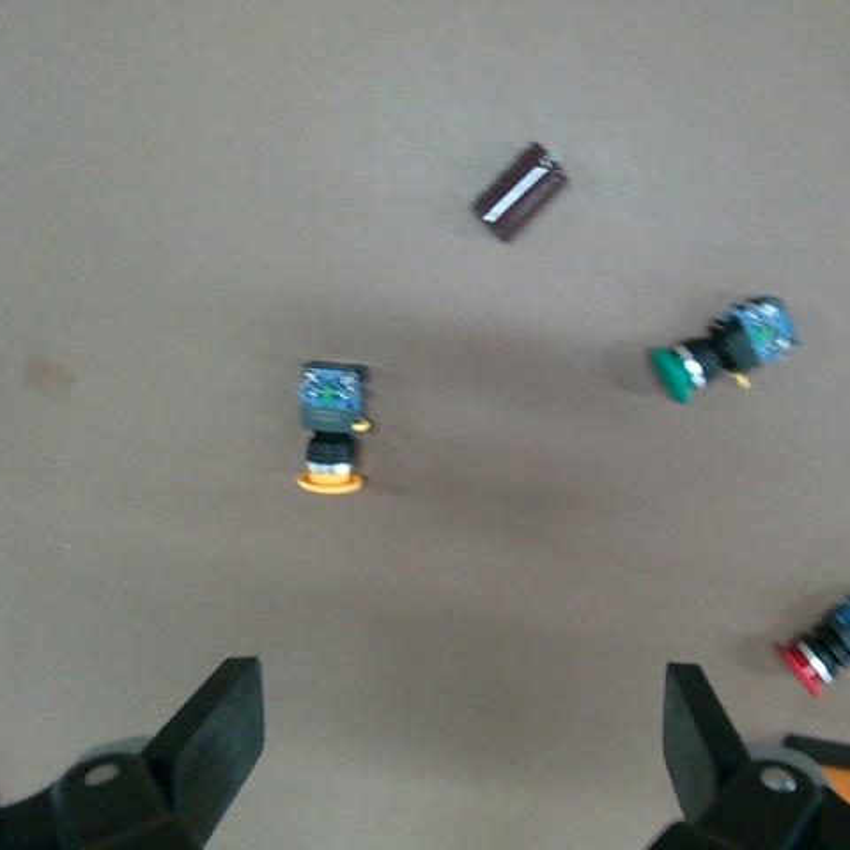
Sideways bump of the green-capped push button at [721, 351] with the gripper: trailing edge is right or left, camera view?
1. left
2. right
1

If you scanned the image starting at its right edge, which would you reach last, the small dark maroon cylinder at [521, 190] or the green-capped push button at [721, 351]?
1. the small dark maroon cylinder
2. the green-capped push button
1

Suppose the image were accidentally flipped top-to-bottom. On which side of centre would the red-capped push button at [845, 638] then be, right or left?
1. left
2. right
2

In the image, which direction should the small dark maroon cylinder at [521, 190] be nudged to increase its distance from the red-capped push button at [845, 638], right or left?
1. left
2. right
1

